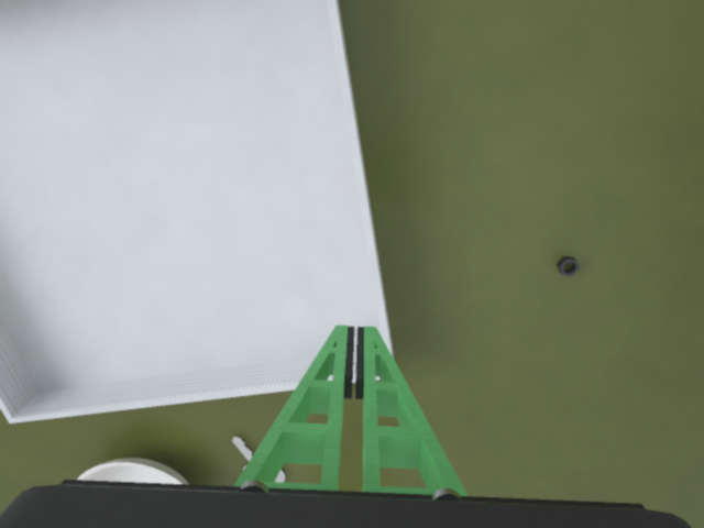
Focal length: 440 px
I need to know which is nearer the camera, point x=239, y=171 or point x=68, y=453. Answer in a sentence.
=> It's point x=239, y=171.
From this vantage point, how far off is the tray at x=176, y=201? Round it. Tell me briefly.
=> 24 cm, roughly.
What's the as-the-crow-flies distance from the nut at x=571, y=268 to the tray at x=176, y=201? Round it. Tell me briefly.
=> Straight line: 22 cm.
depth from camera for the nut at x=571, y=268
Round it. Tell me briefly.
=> Roughly 25 cm.
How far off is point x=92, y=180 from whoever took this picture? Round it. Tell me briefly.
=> 23 cm from the camera.
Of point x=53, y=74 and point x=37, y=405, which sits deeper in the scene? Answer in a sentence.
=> The farther one is point x=37, y=405.
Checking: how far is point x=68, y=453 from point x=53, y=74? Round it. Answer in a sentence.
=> It's about 26 cm.
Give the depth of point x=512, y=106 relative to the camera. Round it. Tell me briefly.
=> About 22 cm.
